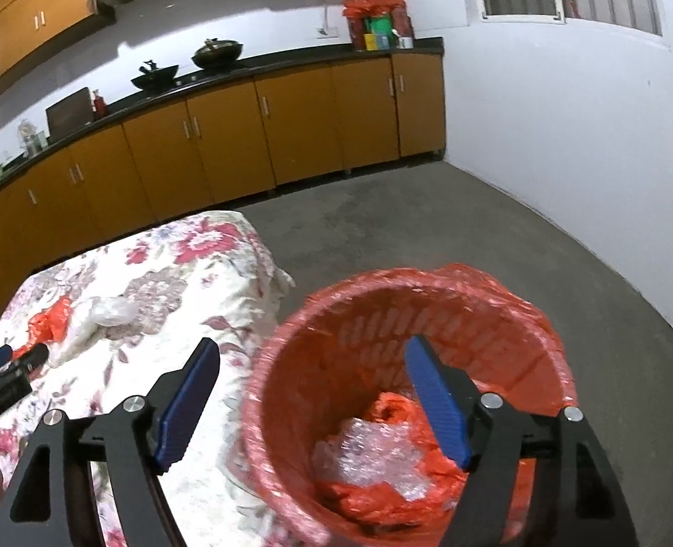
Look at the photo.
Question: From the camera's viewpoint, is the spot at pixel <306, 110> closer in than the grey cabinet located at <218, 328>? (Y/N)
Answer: This photo doesn't show any grey cabinet.

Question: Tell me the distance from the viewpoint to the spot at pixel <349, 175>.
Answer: 1.87 m

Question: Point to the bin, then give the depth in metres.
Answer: <414, 280>, 0.32 m

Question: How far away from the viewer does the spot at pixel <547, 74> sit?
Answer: 0.91 m

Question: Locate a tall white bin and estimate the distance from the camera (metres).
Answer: I don't see a tall white bin.

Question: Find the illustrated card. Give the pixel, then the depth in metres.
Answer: I don't see any illustrated card in this image.

